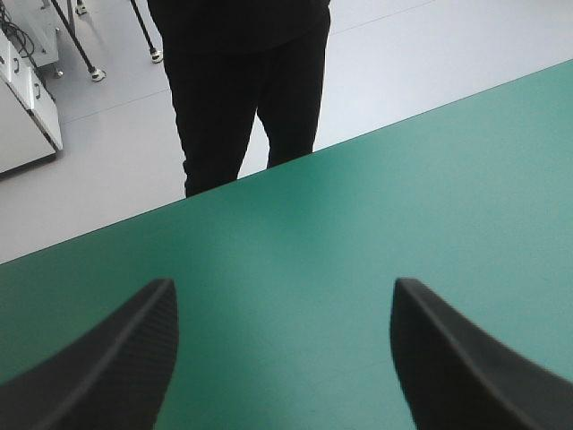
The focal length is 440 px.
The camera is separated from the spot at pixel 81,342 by 3.3 inches.
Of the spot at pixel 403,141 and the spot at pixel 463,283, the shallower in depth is the spot at pixel 463,283.
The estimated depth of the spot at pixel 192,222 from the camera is 28.2 inches.
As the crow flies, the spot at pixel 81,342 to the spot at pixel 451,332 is 2.8 inches.
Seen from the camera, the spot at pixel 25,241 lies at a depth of 74.6 inches.
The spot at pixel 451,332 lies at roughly 3.5 inches from the camera.
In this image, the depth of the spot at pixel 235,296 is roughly 24.2 inches.
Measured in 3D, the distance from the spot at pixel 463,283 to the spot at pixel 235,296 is 11.8 inches.
